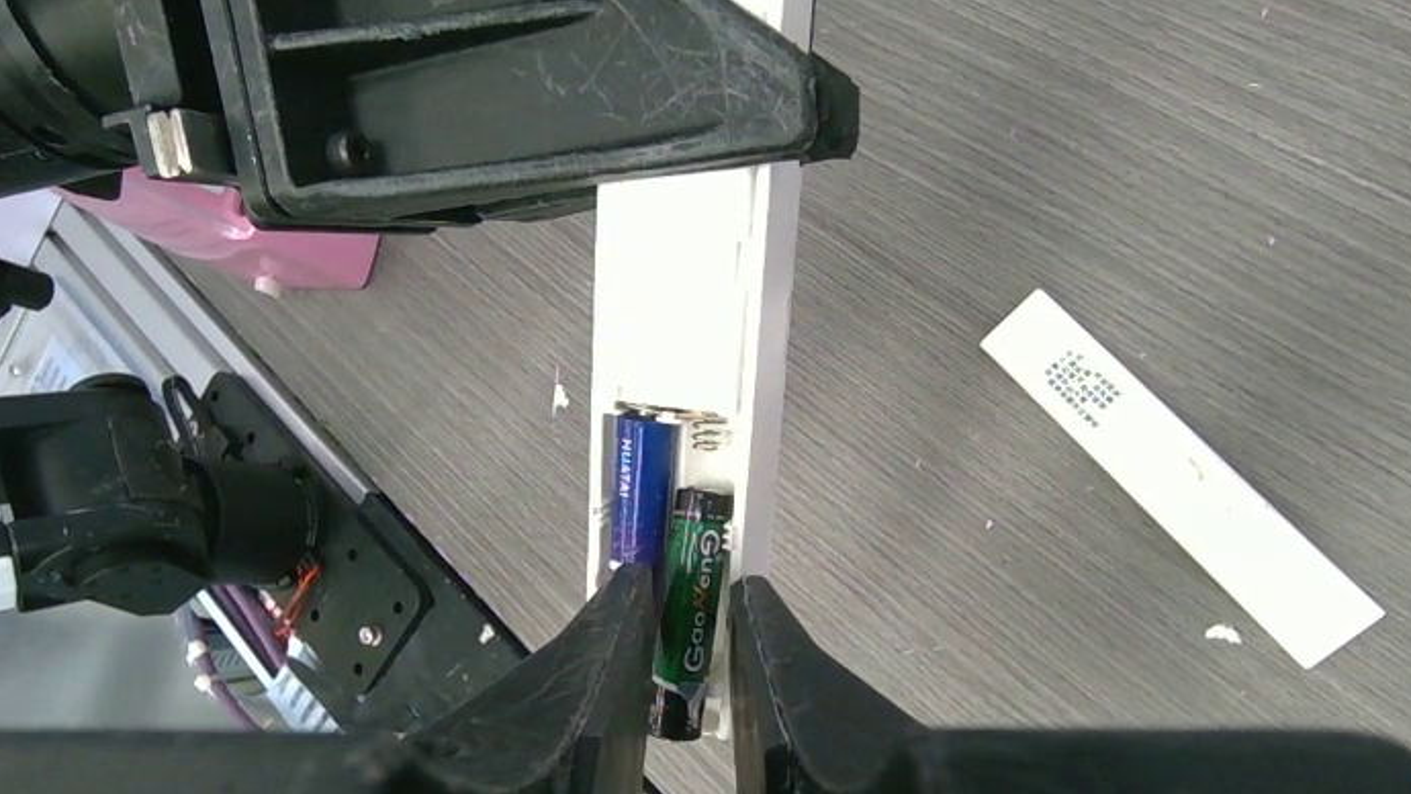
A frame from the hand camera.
Input: Flicking between left and right images of a stereo camera here, which would appear to jump less: the purple-blue battery at (643, 490) or the white strip at (1185, 477)?
a) the white strip
b) the purple-blue battery
Output: a
Input: If they were exactly equal in size, which would fill less of the frame: the white strip at (1185, 477) or the green battery at (698, 537)?
a) the white strip
b) the green battery
Output: a
Input: If this photo were flipped left-to-right, would the white strip at (1185, 477) appear to the left or right of the purple-blue battery at (643, 490)?
a) left
b) right
Output: a
Input: If the white strip at (1185, 477) is struck on the side facing away from the purple-blue battery at (643, 490), which way does it get knocked from the camera's view, right or left?
a) right
b) left
Output: b
